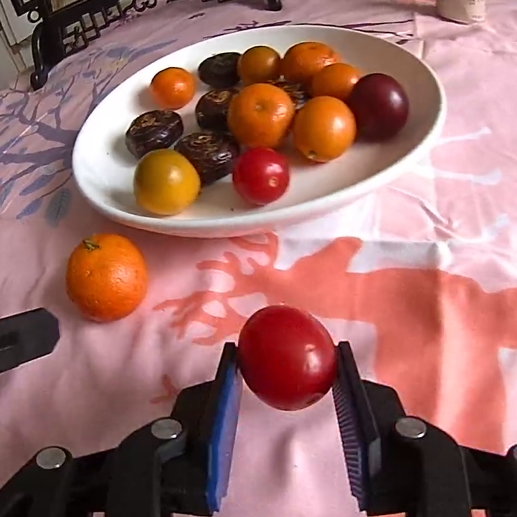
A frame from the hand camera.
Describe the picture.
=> A gripper holds a red tomato over a pink patterned tablecloth, with an orange citrus fruit nearby and a white dish of mixed small fruits behind it.
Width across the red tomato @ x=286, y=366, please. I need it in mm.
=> 28 mm
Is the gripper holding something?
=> Yes, it is holding a round red tomato.
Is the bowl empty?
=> No, the bowl has several fruits in it.
